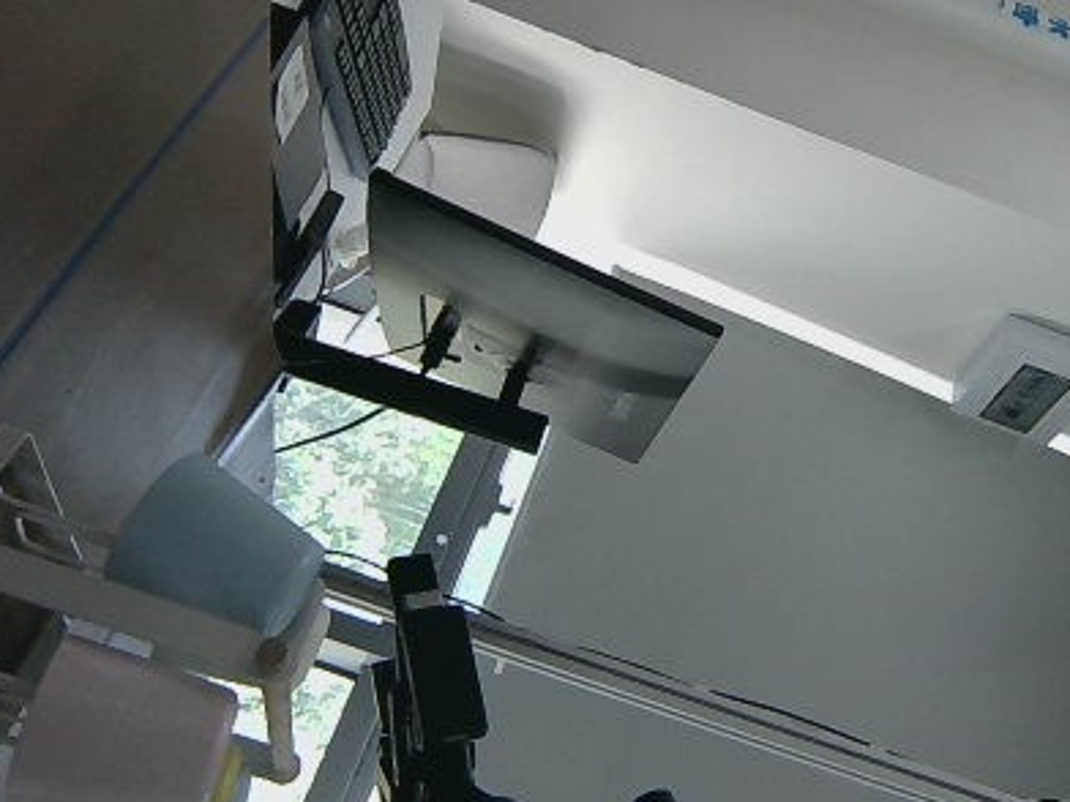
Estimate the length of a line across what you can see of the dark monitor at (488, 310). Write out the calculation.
Actual size ≈ 31.1 cm
Edge pixels: (371, 257), (677, 396)
Size in pixels = √((677 - 371)² + (396 - 257)²) = 336 px
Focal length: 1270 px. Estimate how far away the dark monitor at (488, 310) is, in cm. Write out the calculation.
Depth = focal length × actual size / size in pixels = 1270 × 31.1 / 336 = 117.6 cm
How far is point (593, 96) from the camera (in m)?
2.485
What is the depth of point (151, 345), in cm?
78.3
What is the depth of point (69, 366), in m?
0.673
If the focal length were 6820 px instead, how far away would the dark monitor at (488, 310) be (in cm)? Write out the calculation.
Depth = focal length × actual size / size in pixels = 6820 × 31.1 / 336 = 631.3 cm
